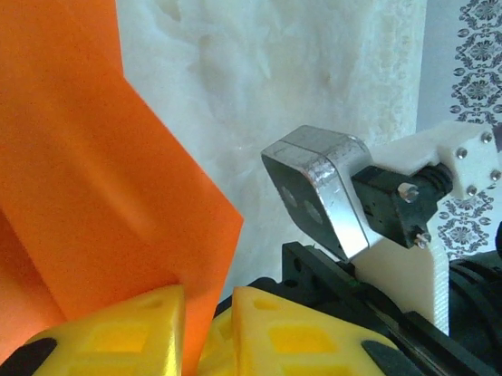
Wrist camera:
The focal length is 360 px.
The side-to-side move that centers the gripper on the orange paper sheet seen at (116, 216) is 2.1 cm left.
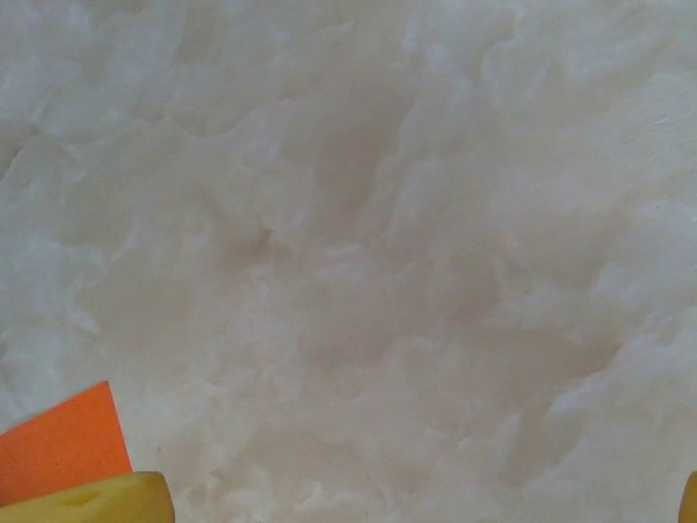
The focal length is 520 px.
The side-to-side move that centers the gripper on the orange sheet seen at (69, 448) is 14.1 cm left.
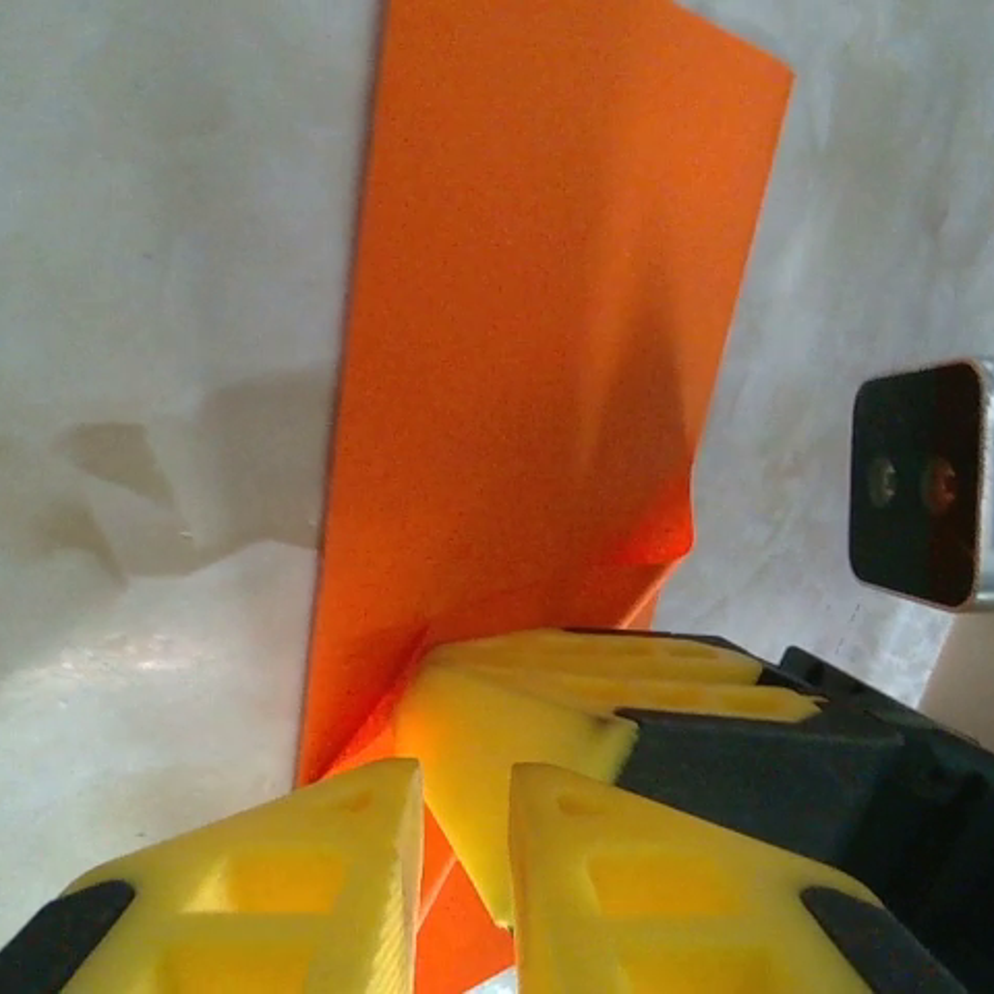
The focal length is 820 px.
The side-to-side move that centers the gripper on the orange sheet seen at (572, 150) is 1.6 cm right.
